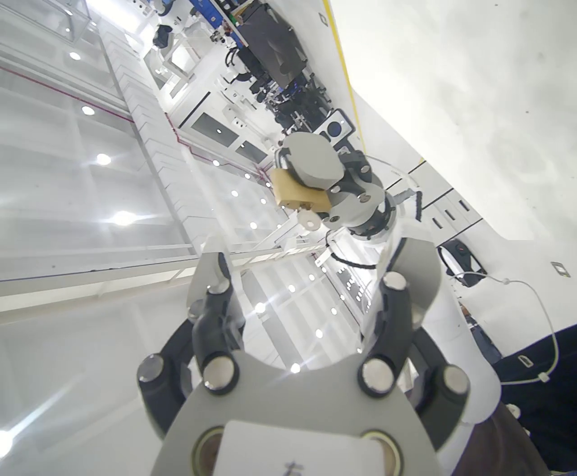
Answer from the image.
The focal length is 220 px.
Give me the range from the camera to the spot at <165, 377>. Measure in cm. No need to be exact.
8

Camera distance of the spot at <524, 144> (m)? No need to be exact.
0.26

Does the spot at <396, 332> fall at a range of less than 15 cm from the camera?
yes

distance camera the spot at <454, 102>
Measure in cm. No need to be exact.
32

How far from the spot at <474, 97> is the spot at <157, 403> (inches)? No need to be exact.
17

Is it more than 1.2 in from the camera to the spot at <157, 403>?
yes

